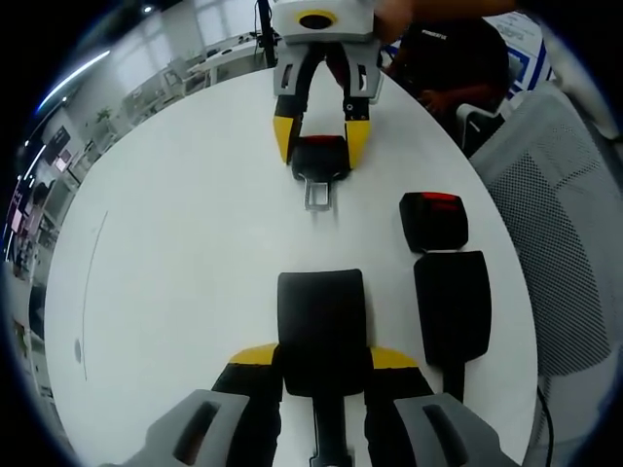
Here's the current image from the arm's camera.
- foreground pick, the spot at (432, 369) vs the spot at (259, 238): spot at (432, 369)
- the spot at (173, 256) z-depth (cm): 16.2
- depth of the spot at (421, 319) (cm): 11.7
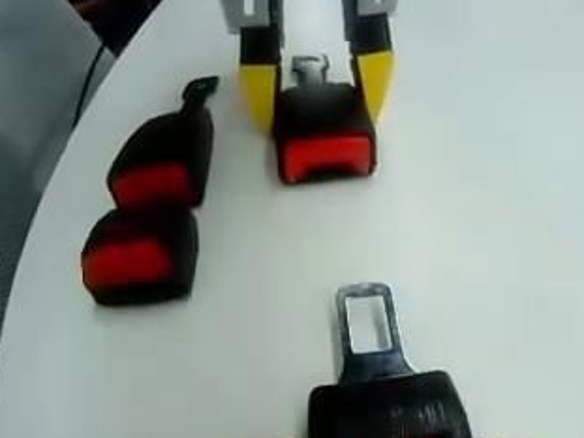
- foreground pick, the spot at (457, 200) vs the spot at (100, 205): spot at (457, 200)
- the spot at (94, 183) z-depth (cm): 25.9
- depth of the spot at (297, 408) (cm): 13.9
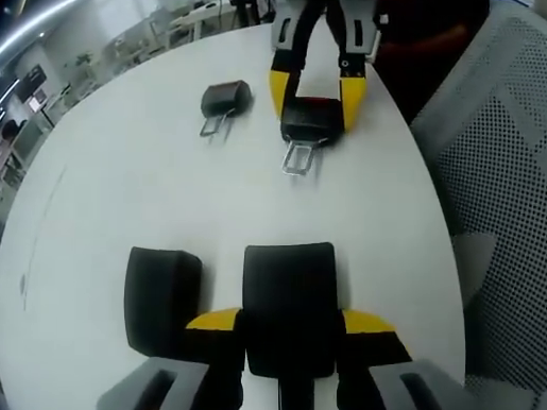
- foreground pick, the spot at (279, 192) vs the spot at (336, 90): spot at (279, 192)
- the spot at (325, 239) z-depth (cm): 14.8
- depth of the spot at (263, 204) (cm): 17.1
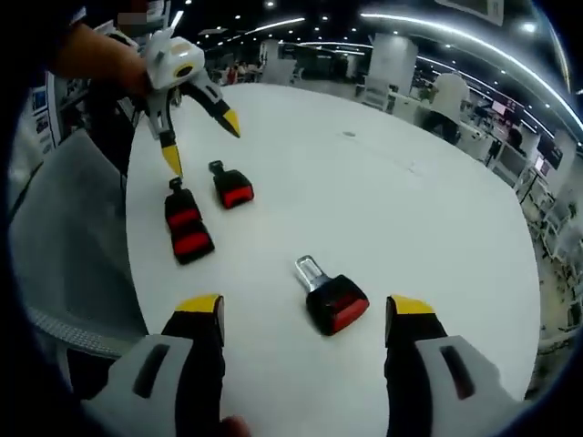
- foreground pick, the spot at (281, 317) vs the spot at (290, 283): spot at (281, 317)
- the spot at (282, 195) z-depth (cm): 33.9
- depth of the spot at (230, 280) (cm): 20.9
